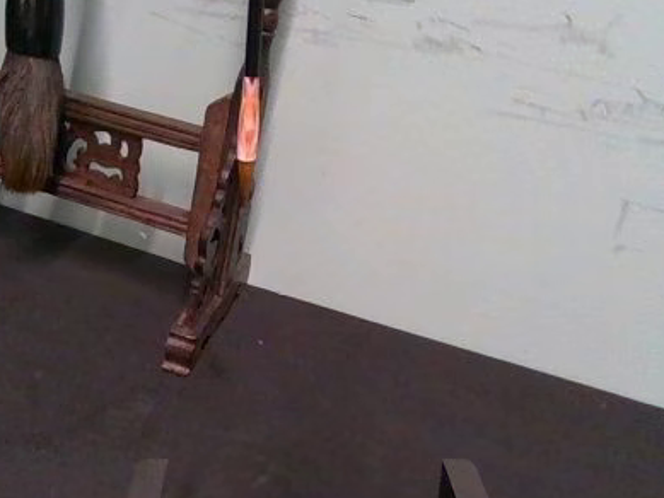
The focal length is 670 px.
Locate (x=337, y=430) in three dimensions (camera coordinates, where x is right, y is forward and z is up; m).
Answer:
(0.002, 0.306, -0.083)

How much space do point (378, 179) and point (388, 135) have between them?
0.03m

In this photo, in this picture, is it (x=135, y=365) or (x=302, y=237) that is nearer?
(x=135, y=365)

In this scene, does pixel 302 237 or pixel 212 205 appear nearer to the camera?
pixel 212 205

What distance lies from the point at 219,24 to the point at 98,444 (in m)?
0.22

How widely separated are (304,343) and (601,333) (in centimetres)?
15.8

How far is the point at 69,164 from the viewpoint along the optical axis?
1.112ft

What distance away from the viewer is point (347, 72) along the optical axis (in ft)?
1.13

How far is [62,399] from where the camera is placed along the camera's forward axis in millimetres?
283

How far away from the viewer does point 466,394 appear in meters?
0.35

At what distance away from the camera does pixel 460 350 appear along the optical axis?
1.270ft

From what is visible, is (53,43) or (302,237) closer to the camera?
(53,43)

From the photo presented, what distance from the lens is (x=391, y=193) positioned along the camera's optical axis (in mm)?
363

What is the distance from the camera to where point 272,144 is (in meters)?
0.37

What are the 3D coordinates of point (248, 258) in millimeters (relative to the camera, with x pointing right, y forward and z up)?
(-50, 394, -6)

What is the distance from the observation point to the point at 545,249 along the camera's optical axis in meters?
0.36

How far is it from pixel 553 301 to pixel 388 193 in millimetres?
105

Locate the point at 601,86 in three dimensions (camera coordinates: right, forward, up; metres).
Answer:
(0.123, 0.322, 0.075)

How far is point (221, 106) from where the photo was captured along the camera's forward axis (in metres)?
0.30

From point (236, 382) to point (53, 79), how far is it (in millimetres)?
166

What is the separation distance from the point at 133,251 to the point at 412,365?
0.18 m
